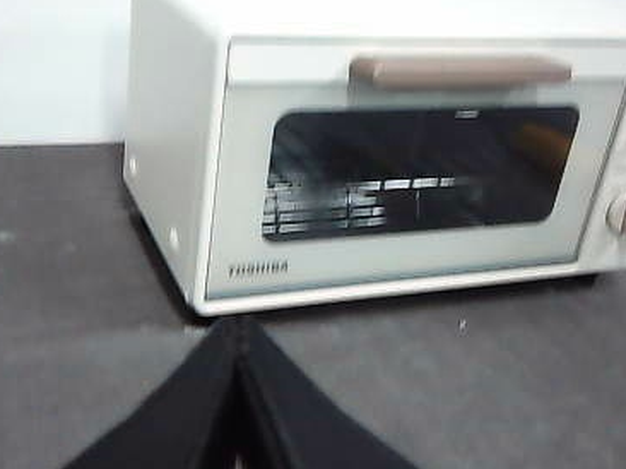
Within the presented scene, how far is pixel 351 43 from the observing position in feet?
1.432

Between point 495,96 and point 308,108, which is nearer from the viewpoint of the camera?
point 308,108

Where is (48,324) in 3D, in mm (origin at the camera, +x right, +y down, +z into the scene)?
(-172, 59, 498)

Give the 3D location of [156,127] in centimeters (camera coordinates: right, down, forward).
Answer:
(-10.9, -7.5, 53.2)

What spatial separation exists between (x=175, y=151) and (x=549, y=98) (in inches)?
9.70

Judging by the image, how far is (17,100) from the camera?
0.751 metres

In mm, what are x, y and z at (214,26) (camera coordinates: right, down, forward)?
(-53, -114, 415)

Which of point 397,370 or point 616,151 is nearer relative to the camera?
point 397,370

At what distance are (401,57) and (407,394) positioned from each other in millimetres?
204

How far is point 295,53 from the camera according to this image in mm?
426

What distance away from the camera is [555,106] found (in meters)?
0.527

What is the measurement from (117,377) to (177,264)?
0.088m

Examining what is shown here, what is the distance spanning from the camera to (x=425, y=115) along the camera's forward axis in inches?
19.28

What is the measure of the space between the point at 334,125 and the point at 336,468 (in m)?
0.391

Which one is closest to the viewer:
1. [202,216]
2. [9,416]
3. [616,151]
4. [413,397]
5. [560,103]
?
[9,416]

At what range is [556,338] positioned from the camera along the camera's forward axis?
576 millimetres

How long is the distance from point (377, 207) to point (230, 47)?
0.159 metres

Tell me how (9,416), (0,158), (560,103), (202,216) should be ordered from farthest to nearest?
(0,158) > (560,103) > (202,216) > (9,416)

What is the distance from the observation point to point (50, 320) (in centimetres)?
50.0

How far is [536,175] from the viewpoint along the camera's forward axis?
21.89 inches

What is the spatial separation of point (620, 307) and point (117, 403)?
1.306 feet

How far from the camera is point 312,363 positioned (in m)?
0.503

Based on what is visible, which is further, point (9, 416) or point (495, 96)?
point (495, 96)
